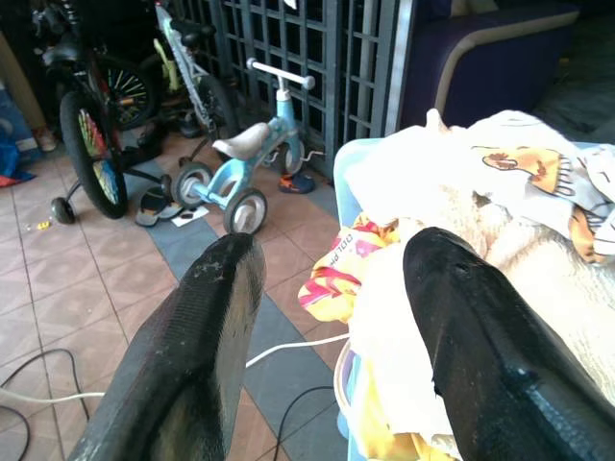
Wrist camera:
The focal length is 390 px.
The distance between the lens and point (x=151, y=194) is 57.3 in.
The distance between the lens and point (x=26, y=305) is 44.7 in.
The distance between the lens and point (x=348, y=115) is 54.4 in.
